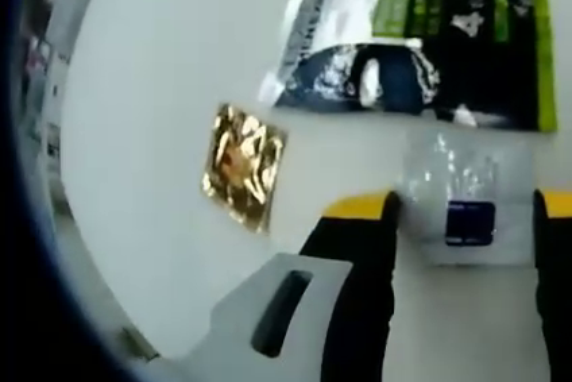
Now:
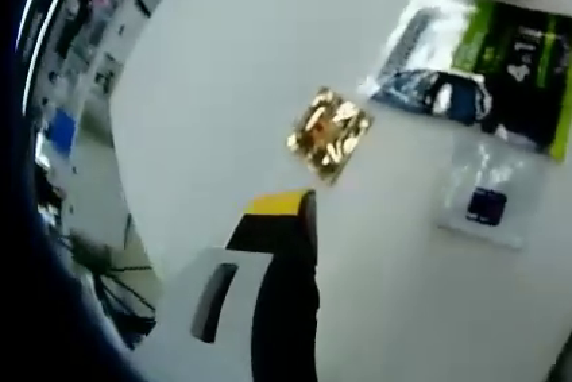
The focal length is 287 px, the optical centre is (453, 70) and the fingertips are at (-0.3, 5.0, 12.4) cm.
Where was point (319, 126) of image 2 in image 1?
[228, 157]
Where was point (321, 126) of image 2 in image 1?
[230, 157]
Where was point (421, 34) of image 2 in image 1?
out of view
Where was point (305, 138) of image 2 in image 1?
[219, 177]
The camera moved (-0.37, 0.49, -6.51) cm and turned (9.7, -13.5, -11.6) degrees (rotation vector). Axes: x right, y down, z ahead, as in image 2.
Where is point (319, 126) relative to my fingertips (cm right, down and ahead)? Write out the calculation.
Same point in image 1: (228, 157)
Lens distortion: large, but it mostly cancels out here
Without the rotation = (228, 157) rotated by (-9.7, 13.5, 11.6) degrees = (298, 159)
Parallax in y = 159 - 126 = 33 px
Pixels from centre = 159 - 70 = 89 px
Depth = (focal length * move down - pixels from centre * move ahead) / parallax = (287 * 0.49 - 89 * (-6.51)) / 33 = (140.63 - (-579.39)) / 33 = 720.02 / 33 = 21.8 cm
Right of the camera ≈ -11.1 cm
Down from the camera ≈ 4.6 cm
Offset = (right, down, depth) - fingertips = (-11.1, 4.6, 21.8) - (-0.3, 5.0, 12.4) = (-10.8, -0.4, 9.4) cm
Between the fingers? no
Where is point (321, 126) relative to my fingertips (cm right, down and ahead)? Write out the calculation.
Same point in image 1: (230, 157)
Lens distortion: large, but it mostly cancels out here
Without the rotation = (230, 157) rotated by (-9.7, 13.5, 11.6) degrees = (300, 159)
Parallax in y = 159 - 126 = 33 px
Pixels from centre = 159 - 70 = 89 px
Depth = (focal length * move down - pixels from centre * move ahead) / parallax = (287 * 0.49 - 89 * (-6.51)) / 33 = (140.63 - (-579.39)) / 33 = 720.02 / 33 = 21.8 cm
Right of the camera ≈ -10.9 cm
Down from the camera ≈ 4.6 cm
Offset = (right, down, depth) - fingertips = (-10.9, 4.6, 21.8) - (-0.3, 5.0, 12.4) = (-10.6, -0.4, 9.4) cm
Between the fingers? no
